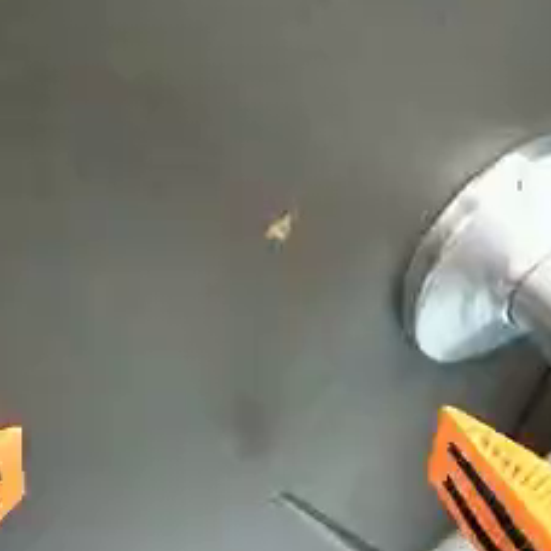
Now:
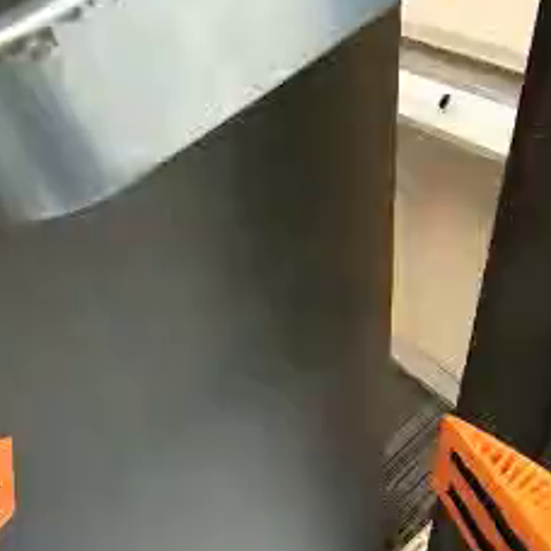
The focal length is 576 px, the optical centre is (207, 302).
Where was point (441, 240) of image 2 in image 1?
hidden
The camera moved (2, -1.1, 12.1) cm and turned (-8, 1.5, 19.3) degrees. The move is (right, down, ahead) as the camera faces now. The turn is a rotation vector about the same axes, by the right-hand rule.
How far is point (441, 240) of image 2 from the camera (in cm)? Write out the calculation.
Same point in image 1: hidden, so can't triangulate
Estimated depth ≈ 93.7 cm
